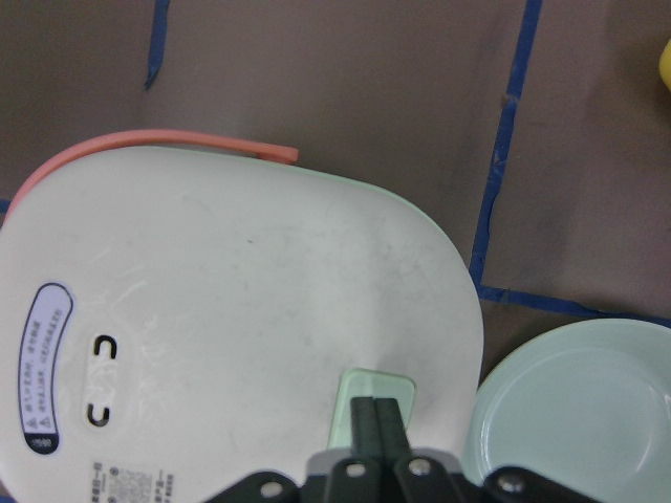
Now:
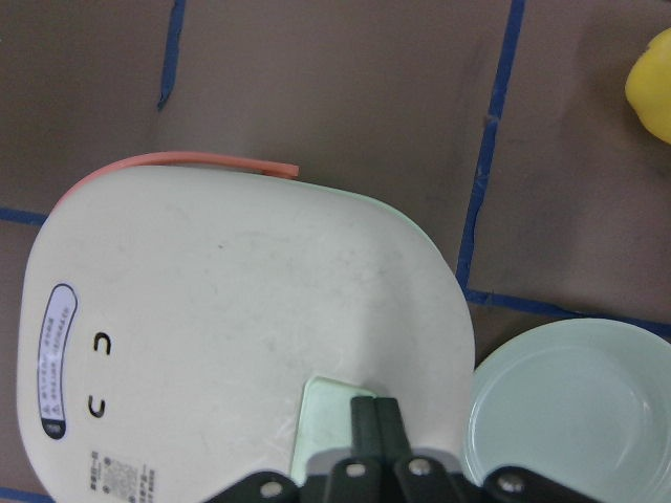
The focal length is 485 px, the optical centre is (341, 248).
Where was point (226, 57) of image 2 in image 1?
[219, 30]
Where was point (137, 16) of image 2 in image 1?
out of view
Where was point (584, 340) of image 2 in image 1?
[608, 341]
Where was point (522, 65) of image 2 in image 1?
[545, 39]
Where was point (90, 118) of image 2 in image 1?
[71, 98]
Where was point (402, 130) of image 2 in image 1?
[411, 111]
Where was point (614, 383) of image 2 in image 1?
[639, 386]
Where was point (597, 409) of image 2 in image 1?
[619, 414]
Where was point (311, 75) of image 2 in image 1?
[312, 51]
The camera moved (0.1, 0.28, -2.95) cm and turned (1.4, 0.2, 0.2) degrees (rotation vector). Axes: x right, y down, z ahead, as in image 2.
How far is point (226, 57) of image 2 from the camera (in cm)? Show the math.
In image 1: (219, 30)
Lens distortion: small
Corrected for the turn = (219, 30) rotated by (-1.4, -0.2, -0.2) degrees = (218, 44)
Parallax in y = 44 - 57 = -13 px
Pixels from centre = 44 - 248 = -204 px
Depth = (focal length · move down - pixels from centre · move ahead) / parallax = (485 · 0.28 - (-204) · (-2.95)) / (-13) = (135.8 - 601.8) / (-13) = -466 / (-13) = 35.8 cm
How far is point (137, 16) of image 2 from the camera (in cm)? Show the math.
In image 1: out of view, so can't triangulate
Estimated depth ≈ 36.1 cm
